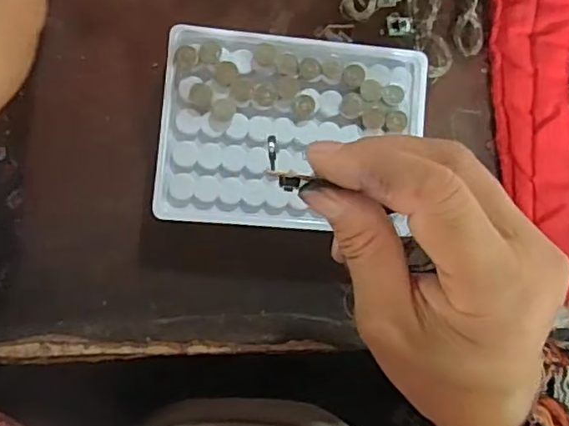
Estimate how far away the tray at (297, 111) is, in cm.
31.5
